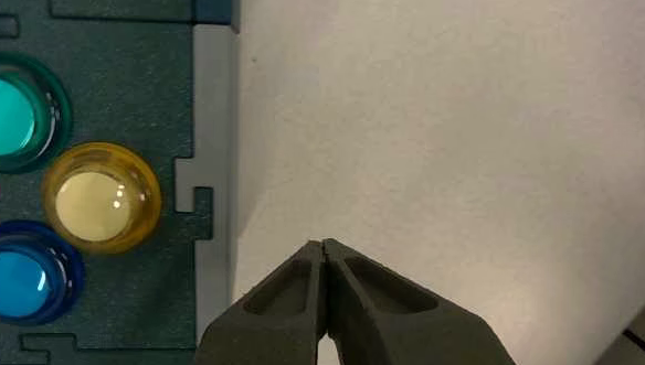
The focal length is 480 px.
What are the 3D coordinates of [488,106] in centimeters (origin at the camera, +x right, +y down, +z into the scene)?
(7.9, -3.7, 23.4)

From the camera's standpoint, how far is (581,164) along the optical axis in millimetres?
249

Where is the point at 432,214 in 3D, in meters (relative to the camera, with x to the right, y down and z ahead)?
(0.055, 0.016, 0.244)

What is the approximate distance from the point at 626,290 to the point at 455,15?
18.0 cm

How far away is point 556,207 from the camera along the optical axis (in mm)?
253

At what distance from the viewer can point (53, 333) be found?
0.143 metres

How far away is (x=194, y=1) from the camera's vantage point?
0.411 ft

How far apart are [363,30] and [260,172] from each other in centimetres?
8.1

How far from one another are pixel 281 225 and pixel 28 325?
120mm

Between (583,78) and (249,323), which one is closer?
(249,323)

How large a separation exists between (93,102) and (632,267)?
0.279 metres

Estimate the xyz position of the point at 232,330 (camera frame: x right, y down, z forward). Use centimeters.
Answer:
(-1.6, 2.6, 8.2)

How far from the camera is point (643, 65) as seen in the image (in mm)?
240

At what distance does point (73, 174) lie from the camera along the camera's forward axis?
0.125 m

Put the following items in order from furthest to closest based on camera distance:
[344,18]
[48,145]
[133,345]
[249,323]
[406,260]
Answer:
[406,260], [344,18], [133,345], [48,145], [249,323]

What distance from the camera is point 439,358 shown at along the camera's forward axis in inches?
2.95

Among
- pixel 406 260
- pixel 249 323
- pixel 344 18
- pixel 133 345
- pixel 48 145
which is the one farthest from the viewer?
pixel 406 260

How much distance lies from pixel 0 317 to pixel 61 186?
44 millimetres

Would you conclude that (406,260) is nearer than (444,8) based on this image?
No

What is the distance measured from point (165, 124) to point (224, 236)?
3.8 centimetres

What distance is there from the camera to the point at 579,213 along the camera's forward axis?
0.256 metres

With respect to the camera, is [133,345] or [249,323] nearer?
[249,323]

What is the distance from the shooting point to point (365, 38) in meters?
0.217
